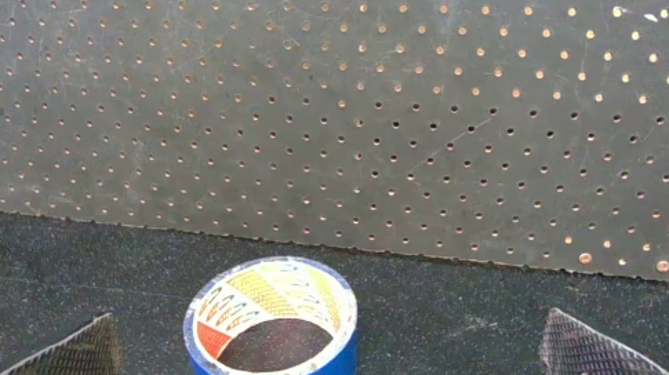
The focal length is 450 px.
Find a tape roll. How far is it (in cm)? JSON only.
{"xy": [271, 334], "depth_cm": 28.9}
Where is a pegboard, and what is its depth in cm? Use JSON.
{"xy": [482, 97], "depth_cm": 29.6}
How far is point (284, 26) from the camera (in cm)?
30.5
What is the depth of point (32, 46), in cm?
34.8
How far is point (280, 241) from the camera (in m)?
0.37
